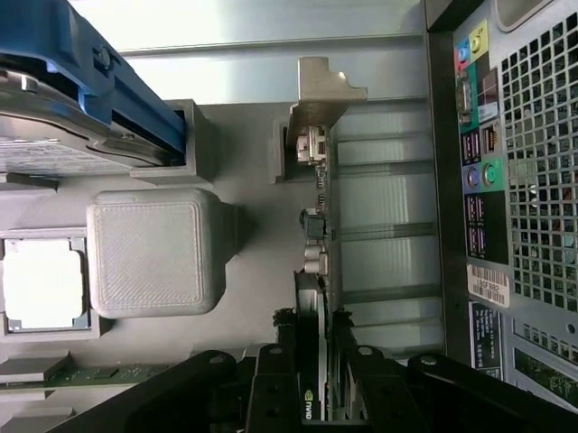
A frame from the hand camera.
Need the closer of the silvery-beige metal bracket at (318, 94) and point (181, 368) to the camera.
Point (181, 368).
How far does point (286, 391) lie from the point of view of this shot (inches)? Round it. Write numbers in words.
Three inches.
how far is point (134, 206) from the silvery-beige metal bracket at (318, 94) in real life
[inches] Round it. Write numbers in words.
Three inches.
